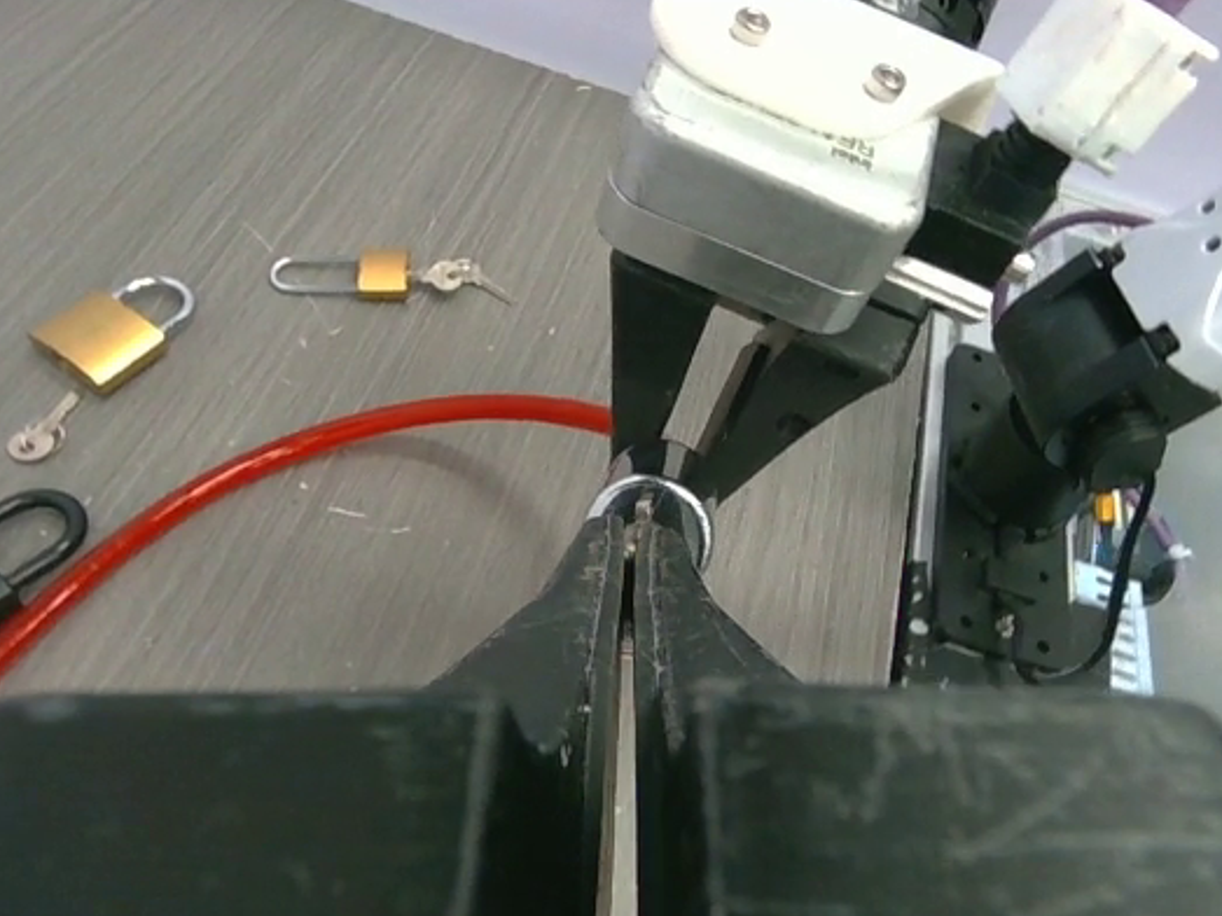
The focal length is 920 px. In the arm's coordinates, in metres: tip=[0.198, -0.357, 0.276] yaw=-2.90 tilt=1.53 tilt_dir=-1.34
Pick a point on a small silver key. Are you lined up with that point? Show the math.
Small silver key: at (36, 442)
Going straight down, the gripper lands at: (522, 879)
Gap right in the image ≈ -0.235 m
Gap up in the image ≈ 0.170 m
Image right, in the arm's axes = (cos(yaw), sin(yaw)) = (cos(-2.90), sin(-2.90)) = (-0.971, -0.239)
Image up, in the arm's axes = (-sin(yaw), cos(yaw)) = (0.239, -0.971)
Move = gap right · image right + gap up · image up = -0.235 · (-0.971, -0.239) + 0.170 · (0.239, -0.971) = (0.269, -0.109) m
Goal = tip + move = (0.198, -0.357) + (0.269, -0.109) = (0.467, -0.466) m
Distance to move = √(0.269² + (-0.109)²) = 0.290 m
Lined up (within 0.02 m)? 0.290 ≥ 0.02, so no
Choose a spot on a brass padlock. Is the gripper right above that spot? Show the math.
Brass padlock: at (103, 339)
Going straight down, the gripper lands at: (522, 879)
Gap right in the image ≈ -0.219 m
Gap up in the image ≈ 0.222 m
Image right, in the arm's axes = (cos(yaw), sin(yaw)) = (cos(-2.90), sin(-2.90)) = (-0.971, -0.239)
Image up, in the arm's axes = (-sin(yaw), cos(yaw)) = (0.239, -0.971)
Move = gap right · image right + gap up · image up = -0.219 · (-0.971, -0.239) + 0.222 · (0.239, -0.971) = (0.266, -0.163) m
Goal = tip + move = (0.198, -0.357) + (0.266, -0.163) = (0.464, -0.520) m
Distance to move = √(0.266² + (-0.163)²) = 0.312 m
Lined up (within 0.02 m)? 0.312 ≥ 0.02, so no
